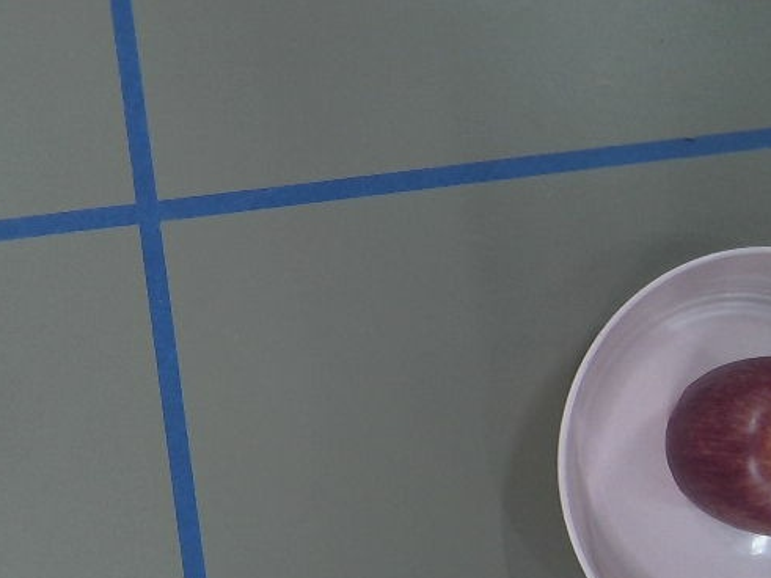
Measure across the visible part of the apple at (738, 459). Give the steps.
Physical size ≈ 7.0 cm
Edge pixels: (738, 362), (738, 528)
Apparent size = 528 - 362 = 166 px
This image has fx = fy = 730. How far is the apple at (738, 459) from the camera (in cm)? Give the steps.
Distance from the camera = focal length · physical size / apparent size = 730 · 7.0 / 166 = 30.8 cm
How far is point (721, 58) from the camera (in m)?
0.362
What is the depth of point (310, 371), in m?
0.346
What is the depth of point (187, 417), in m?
0.343
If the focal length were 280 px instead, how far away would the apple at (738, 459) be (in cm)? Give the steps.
Distance from the camera = focal length · physical size / apparent size = 280 · 7.0 / 166 = 11.8 cm
